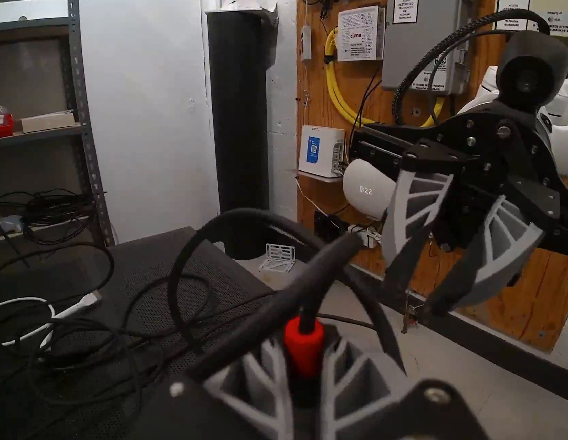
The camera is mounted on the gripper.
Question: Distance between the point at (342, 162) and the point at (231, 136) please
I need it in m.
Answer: ~0.60m.

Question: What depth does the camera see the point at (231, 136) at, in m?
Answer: ~1.62m.

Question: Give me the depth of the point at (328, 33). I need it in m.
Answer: ~1.23m.

